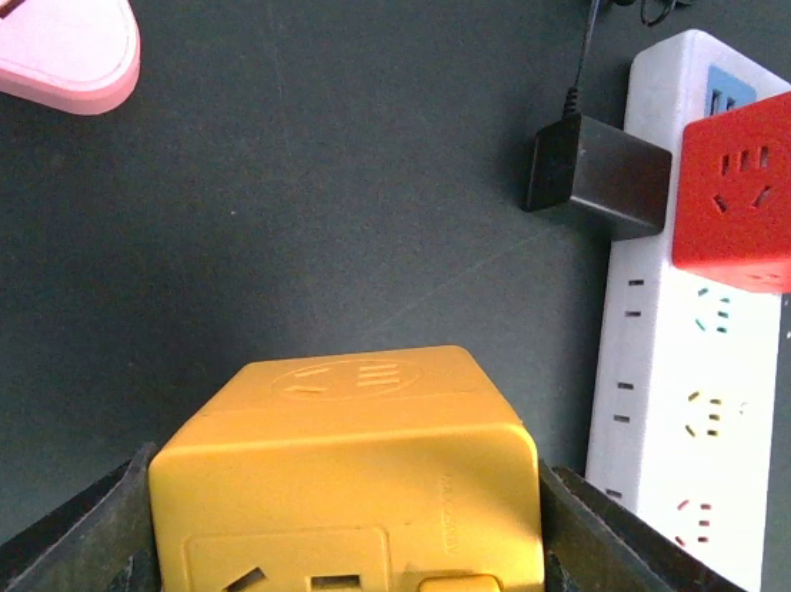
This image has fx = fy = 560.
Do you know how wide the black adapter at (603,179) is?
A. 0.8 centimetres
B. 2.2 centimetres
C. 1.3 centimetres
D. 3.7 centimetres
D.
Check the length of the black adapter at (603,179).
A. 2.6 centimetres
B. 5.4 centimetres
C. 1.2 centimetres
B.
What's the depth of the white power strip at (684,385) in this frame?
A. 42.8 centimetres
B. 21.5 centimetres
B.
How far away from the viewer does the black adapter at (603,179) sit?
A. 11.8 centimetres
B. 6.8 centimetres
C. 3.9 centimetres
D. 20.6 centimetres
D.
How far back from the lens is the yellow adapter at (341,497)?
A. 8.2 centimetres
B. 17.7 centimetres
A.
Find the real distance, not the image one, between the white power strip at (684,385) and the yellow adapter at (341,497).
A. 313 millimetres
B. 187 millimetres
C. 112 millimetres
B.
